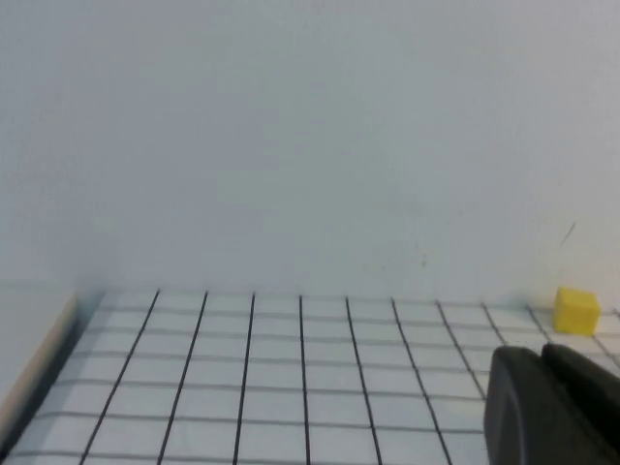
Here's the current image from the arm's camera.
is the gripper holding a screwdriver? No, no screwdriver in view.
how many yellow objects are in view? There is one yellow object.
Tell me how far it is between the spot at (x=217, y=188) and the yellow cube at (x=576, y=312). It's about 13.9 in.
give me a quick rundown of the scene A pale surface marked with a grid of dark lines runs back to a plain, light wall. A small yellow block sits toward the right, and a dark, blurry shape that looks like part of the gripper fills the lower right corner. The rest of the surface is mostly clear.
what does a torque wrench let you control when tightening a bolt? How much torque is applied.
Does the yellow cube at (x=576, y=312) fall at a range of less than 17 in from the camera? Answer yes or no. no
